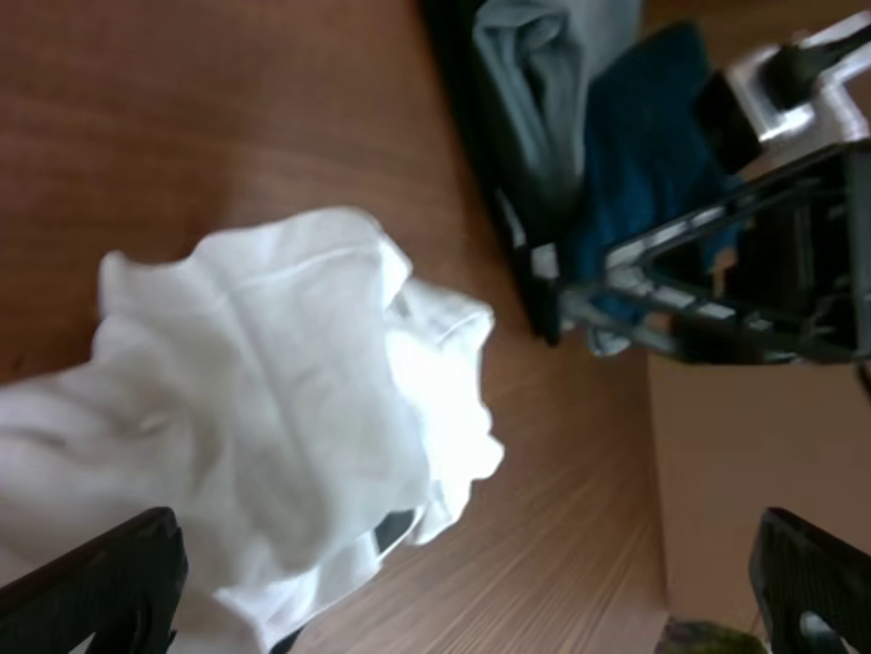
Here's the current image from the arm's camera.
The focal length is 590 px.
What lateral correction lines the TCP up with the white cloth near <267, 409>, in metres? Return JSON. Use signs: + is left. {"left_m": 0.067}
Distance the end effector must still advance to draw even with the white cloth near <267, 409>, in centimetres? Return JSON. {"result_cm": 9.0}
